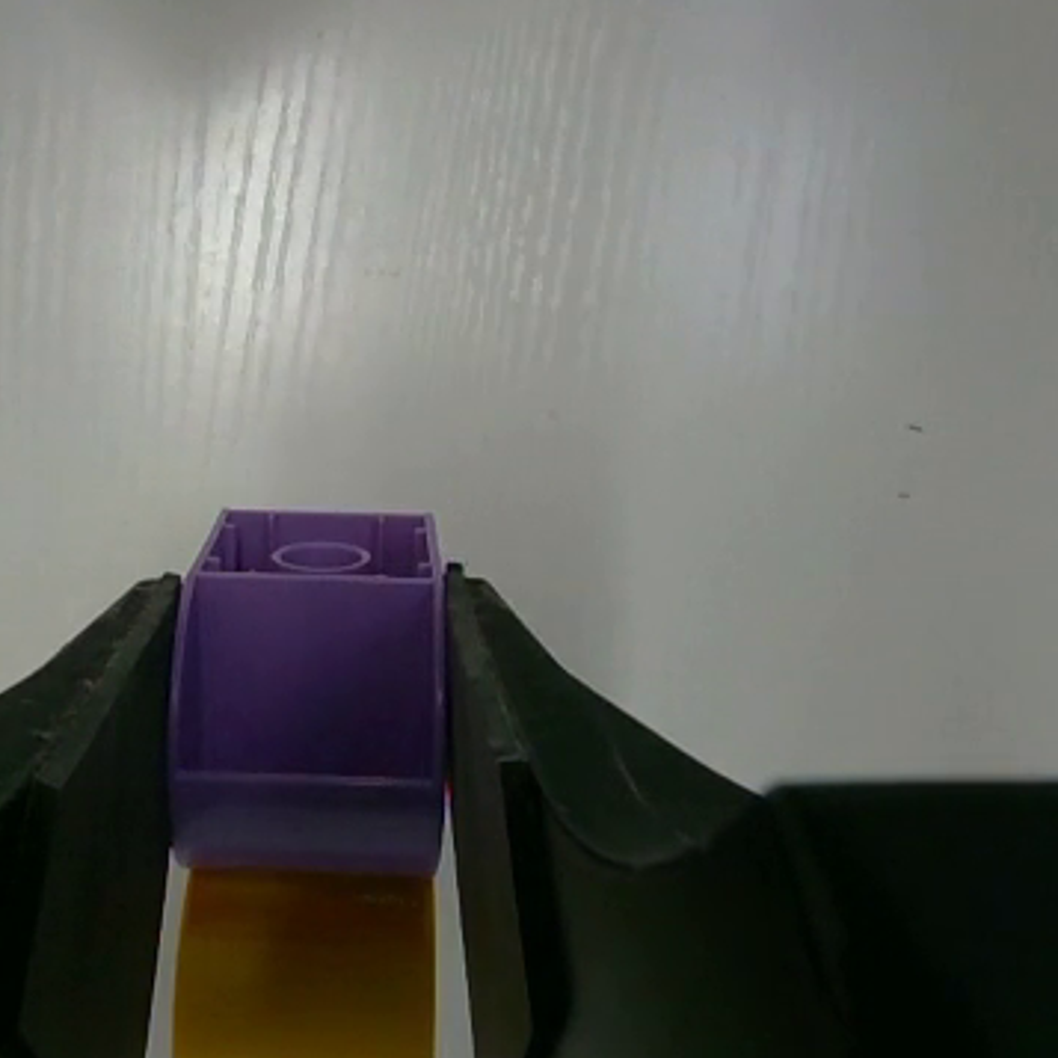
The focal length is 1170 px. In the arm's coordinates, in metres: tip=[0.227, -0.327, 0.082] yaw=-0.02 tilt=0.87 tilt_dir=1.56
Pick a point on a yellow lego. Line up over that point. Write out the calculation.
Yellow lego: pixel (303, 976)
Where the gripper would land: (311, 602)
Error right in the image ≈ 0.000 m
Error up in the image ≈ -0.042 m
Image right, in the arm's axes = (cos(yaw), sin(yaw)) = (cos(-0.02), sin(-0.02)) = (1.000, -0.020)
Image up, in the arm's axes = (-sin(yaw), cos(yaw)) = (0.020, 1.000)
Move = error right · image right + error up · image up = 0.000 · (1.000, -0.020) + (-0.042) · (0.020, 1.000) = (-0.001, -0.042) m
Goal = tip + move = (0.227, -0.327) + (-0.001, -0.042) = (0.226, -0.369) m
Distance to move = √((-0.001)² + (-0.042)²) = 0.042 m
Lined up before moving (within 0.02 m)? 0.042 ≥ 0.02, so no
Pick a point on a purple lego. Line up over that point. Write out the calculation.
Purple lego: pixel (309, 709)
Where the gripper would land: (311, 602)
Error right in the image ≈ 0.000 m
Error up in the image ≈ -0.010 m
Image right, in the arm's axes = (cos(yaw), sin(yaw)) = (cos(-0.02), sin(-0.02)) = (1.000, -0.020)
Image up, in the arm's axes = (-sin(yaw), cos(yaw)) = (0.020, 1.000)
Move = error right · image right + error up · image up = 0.000 · (1.000, -0.020) + (-0.010) · (0.020, 1.000) = (0.000, -0.010) m
Goal = tip + move = (0.227, -0.327) + (0.000, -0.010) = (0.227, -0.337) m
Distance to move = √(0.000² + (-0.010)²) = 0.010 m
Lined up before moving (within 0.02 m)? 0.010 < 0.02, so yes
